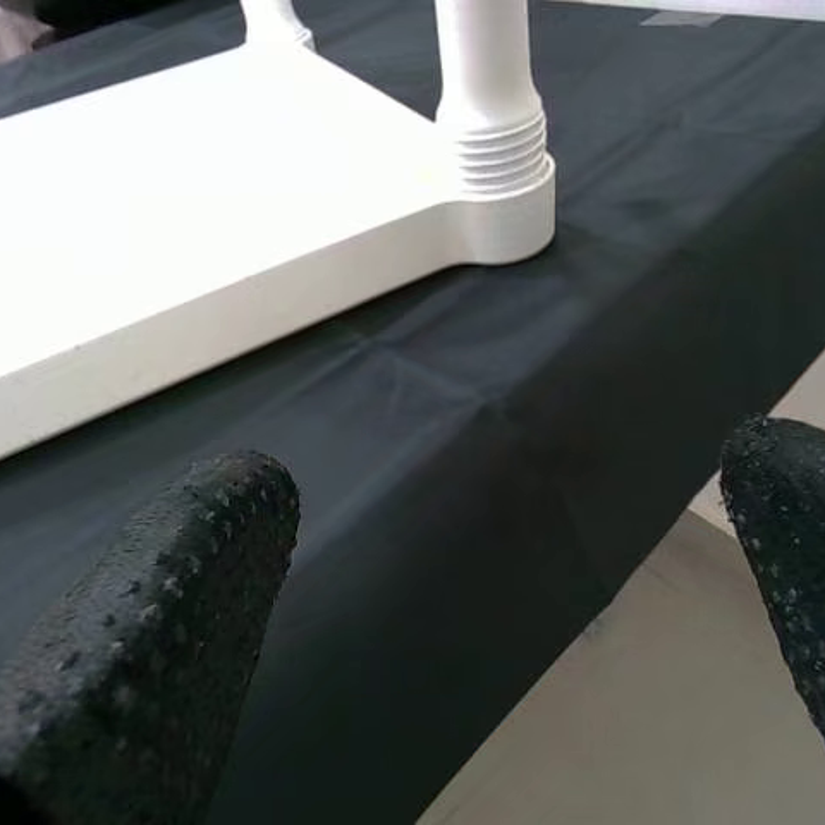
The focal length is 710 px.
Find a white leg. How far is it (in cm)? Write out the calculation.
Pixel: (265, 30)
Edge pixels: (246, 24), (301, 24)
Size in the image = 301 - 246 = 55 px
Actual size ~ 3.8 cm
Distance from the camera = focal length * actual size / size in the image = 710 * 3.8 / 55 = 49.1 cm
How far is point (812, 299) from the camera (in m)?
0.37
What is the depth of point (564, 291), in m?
0.28
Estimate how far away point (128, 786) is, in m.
0.06
